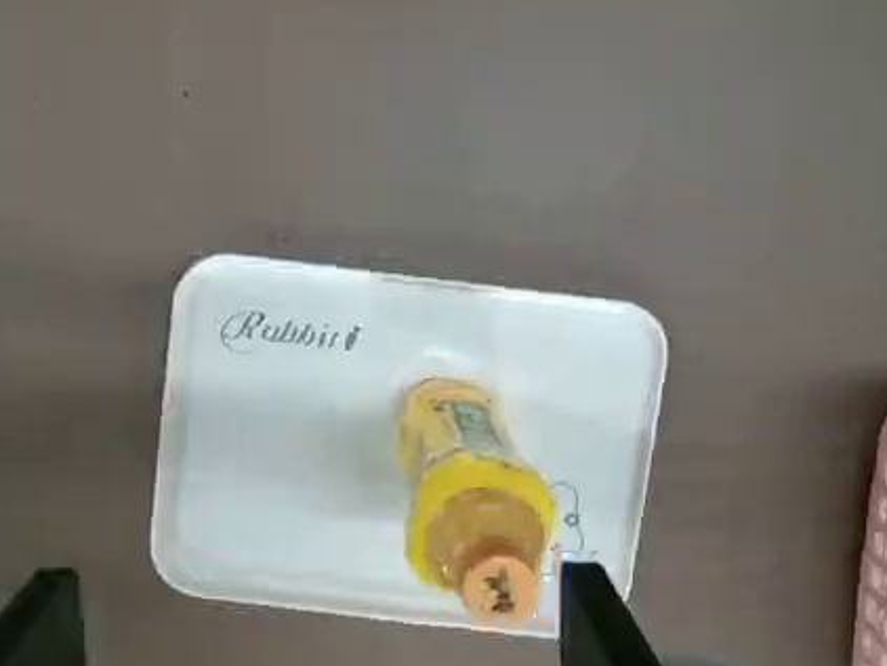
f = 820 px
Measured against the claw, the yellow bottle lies right.
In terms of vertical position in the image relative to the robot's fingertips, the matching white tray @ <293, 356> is further up.
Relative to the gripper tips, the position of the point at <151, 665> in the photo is lower.
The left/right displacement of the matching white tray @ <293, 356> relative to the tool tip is 1.7 inches to the left.
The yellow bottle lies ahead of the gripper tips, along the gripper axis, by 6.5 inches.
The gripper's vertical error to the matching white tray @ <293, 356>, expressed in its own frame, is 1.2 inches down.
